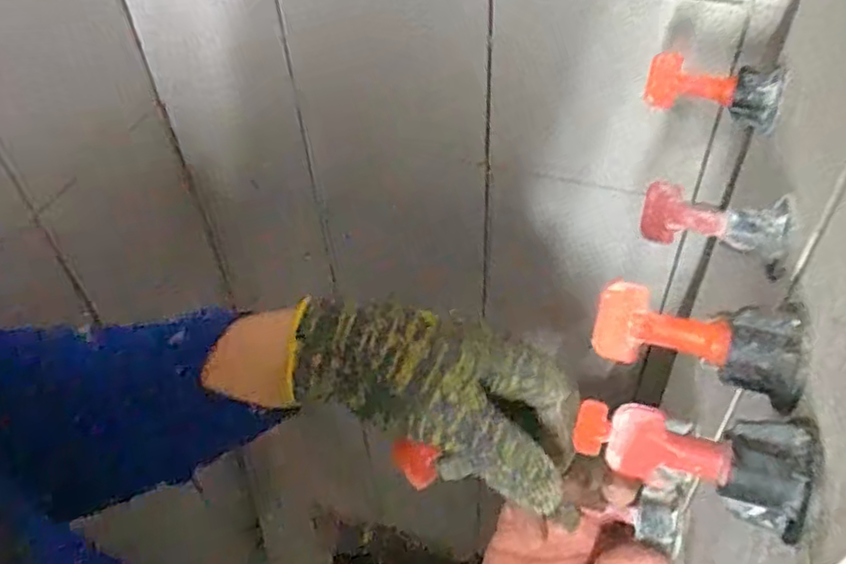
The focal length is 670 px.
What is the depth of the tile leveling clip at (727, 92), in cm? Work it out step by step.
Endpoints: (647, 73), (781, 101)
Physical span ≈ 6.4 cm
Span in the image = √((781 − 647)² + (101 − 73)²) = 137 px
Distance = focal length × physical span / span in the image = 670 × 6.4 / 137 = 31.3 cm
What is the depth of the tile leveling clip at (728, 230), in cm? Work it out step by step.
Endpoints: (640, 218), (790, 240)
Physical span ≈ 5.4 cm
Span in the image = √((790 − 640)² + (240 − 218)²) = 152 px
Distance = focal length × physical span / span in the image = 670 × 5.4 / 152 = 23.8 cm
